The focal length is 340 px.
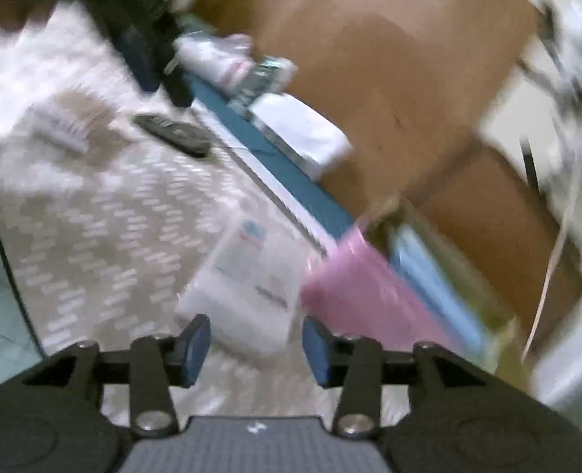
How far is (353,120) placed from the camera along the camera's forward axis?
0.578 m

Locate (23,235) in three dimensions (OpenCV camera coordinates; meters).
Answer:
(-0.126, -0.001, 0.126)

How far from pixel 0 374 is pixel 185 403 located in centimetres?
8.0

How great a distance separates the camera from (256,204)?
11.84 inches

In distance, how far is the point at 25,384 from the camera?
0.178 ft

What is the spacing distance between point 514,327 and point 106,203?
54.5 cm

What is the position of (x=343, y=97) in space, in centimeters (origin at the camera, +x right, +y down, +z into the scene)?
(9.9, -25.1, 57.9)

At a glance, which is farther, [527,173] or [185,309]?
[527,173]

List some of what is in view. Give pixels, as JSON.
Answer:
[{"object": "white plastic-wrapped pack", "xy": [248, 287]}]

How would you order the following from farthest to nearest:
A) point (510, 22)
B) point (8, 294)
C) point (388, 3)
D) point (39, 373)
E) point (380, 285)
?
point (388, 3) > point (510, 22) > point (380, 285) > point (8, 294) > point (39, 373)

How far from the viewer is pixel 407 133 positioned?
54.1 cm

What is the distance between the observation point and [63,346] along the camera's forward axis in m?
0.109

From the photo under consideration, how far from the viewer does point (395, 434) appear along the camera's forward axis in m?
0.052

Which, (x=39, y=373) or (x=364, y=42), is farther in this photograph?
(x=364, y=42)

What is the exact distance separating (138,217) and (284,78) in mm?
447

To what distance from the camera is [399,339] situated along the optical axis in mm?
230

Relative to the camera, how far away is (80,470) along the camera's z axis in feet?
0.118

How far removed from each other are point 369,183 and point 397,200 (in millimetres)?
101
